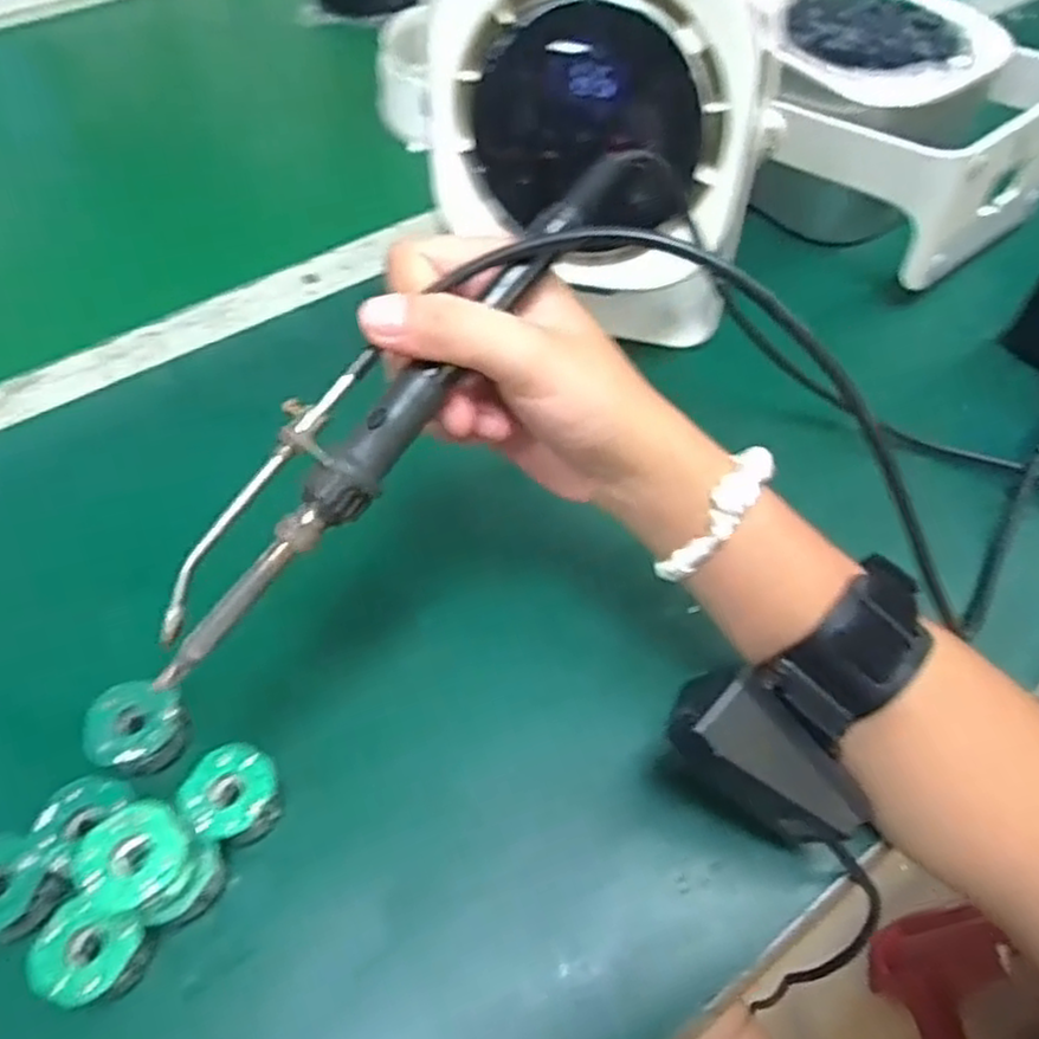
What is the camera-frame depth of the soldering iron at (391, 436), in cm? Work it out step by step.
Edge pixels: (617, 150), (174, 686)
Real size across the line of sight ≈ 21.2 cm
Size in pixels = √((617 - 174)² + (686 - 150)²) = 695 px
Focal length ≈ 840 px
Distance from the camera = focal length × real size / size in pixels = 840 × 21.2 / 695 = 25.6 cm
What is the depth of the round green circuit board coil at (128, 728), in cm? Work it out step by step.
Edge pixels: (82, 728), (187, 728)
Real size across the line of sight ≈ 4.0 cm
Size in pixels = 187 - 82 = 105 px
Distance from the camera = focal length × real size / size in pixels = 840 × 4.0 / 105 = 32.0 cm
